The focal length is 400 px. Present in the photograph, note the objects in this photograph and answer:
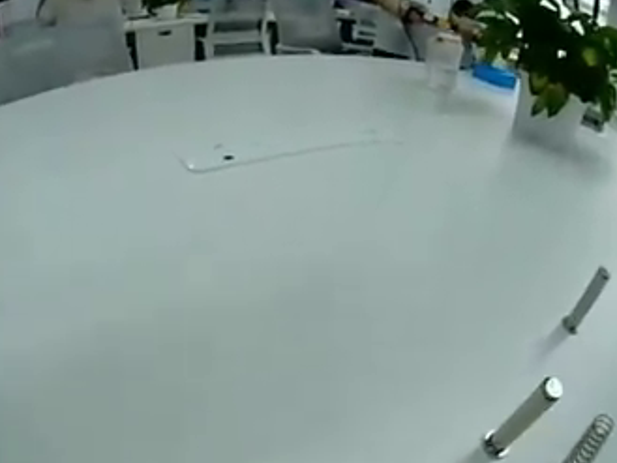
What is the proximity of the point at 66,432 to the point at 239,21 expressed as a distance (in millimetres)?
2976

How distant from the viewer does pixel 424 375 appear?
21.2 centimetres

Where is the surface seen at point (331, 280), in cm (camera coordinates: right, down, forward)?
(1.5, 3.3, 27.1)

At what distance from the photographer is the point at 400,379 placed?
208 millimetres

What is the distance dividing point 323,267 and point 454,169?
277mm

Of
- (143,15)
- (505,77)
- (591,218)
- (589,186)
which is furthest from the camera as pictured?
(143,15)

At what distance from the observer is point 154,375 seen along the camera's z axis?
19.1 cm

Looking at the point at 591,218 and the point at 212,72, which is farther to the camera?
the point at 212,72

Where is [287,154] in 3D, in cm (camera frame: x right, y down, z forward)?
(-2.2, -8.6, 44.0)

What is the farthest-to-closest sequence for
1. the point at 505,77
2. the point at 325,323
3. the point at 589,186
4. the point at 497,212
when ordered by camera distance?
the point at 505,77 > the point at 589,186 > the point at 497,212 > the point at 325,323

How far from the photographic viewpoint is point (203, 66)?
861 mm

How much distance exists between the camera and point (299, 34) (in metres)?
2.037

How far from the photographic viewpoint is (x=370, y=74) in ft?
3.011

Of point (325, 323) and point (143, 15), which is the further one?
point (143, 15)

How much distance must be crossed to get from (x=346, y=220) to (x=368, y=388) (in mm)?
165

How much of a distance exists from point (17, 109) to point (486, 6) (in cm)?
92.1

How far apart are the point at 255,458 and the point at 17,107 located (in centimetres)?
83.3

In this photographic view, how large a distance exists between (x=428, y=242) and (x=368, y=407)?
6.79 inches

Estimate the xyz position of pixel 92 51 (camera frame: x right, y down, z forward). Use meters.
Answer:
(-0.588, -0.553, 0.945)

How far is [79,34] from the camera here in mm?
905

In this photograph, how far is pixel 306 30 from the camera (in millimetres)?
2068

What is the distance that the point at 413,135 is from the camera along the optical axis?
55.4 cm

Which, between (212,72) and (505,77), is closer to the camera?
(212,72)
